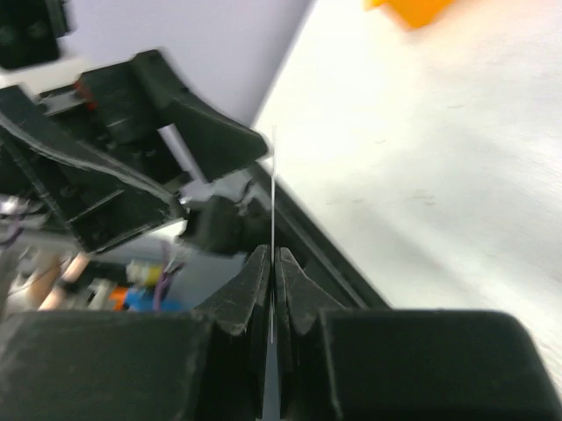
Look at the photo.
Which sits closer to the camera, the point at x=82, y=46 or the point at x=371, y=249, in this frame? the point at x=371, y=249
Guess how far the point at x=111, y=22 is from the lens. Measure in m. 0.586m
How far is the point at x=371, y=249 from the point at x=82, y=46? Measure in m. 0.580m
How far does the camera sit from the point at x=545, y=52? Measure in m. 0.305m
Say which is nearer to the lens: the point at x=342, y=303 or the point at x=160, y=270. the point at x=342, y=303
